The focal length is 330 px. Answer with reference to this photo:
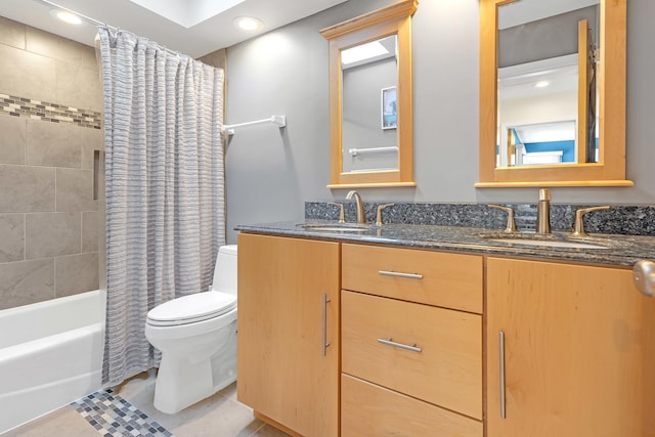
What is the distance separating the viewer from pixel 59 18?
6.53 ft

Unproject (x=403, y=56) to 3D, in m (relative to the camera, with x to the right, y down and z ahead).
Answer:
(0.38, -0.80, 1.63)

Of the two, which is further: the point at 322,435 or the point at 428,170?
the point at 428,170

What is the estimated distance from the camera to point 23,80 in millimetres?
2039

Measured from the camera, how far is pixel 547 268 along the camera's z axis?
0.83 m

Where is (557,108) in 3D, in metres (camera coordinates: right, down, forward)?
(0.92, -0.44, 1.33)

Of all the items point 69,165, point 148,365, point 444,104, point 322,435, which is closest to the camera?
point 322,435

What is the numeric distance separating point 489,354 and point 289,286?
73 cm

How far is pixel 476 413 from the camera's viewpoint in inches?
36.8

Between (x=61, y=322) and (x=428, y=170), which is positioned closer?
(x=428, y=170)

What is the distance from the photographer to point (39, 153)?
2111mm

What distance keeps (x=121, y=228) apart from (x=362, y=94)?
149 centimetres

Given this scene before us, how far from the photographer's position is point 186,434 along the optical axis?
56.7 inches

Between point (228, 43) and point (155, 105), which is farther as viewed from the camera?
point (228, 43)

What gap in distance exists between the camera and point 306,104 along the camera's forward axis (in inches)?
78.8

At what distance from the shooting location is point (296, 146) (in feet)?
6.73

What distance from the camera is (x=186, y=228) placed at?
6.67 feet

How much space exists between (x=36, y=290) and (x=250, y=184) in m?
1.51

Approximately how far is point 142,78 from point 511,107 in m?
1.88

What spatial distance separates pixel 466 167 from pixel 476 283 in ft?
2.42

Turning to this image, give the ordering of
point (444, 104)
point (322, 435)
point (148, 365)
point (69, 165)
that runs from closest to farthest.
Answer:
point (322, 435), point (444, 104), point (148, 365), point (69, 165)

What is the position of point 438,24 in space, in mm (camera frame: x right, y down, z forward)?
(519, -910, 1543)

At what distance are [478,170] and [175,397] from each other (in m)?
1.77
